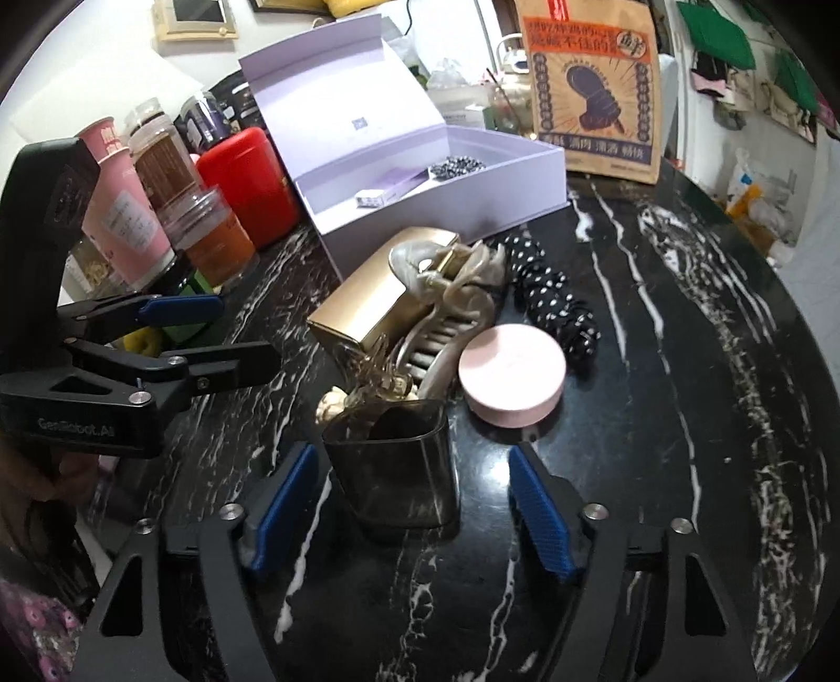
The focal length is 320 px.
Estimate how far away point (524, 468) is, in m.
0.099
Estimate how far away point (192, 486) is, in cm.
16.7
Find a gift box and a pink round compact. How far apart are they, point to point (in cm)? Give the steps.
Gift box: pixel (345, 112), depth ≈ 33.5 cm
Pink round compact: pixel (512, 370), depth ≈ 13.9 cm
Offset in the image plane ≈ 36.3 cm
Depth offset = 33.5 - 13.9 = 19.6 cm
Distance = sqrt(offset in the image plane^2 + depth offset^2) = sqrt(36.3^2 + 19.6^2) = 41.3 cm
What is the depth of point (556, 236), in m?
0.231
